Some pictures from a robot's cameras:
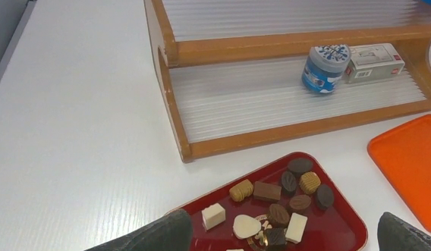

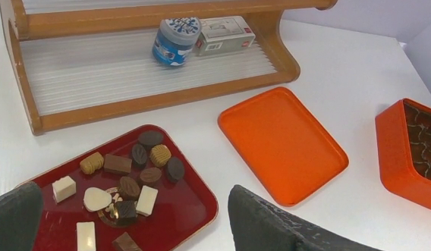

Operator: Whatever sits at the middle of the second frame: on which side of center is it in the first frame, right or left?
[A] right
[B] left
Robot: [A] right
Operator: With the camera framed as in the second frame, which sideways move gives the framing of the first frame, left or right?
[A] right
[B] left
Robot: [B] left
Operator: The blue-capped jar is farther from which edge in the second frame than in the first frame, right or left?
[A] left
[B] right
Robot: [B] right
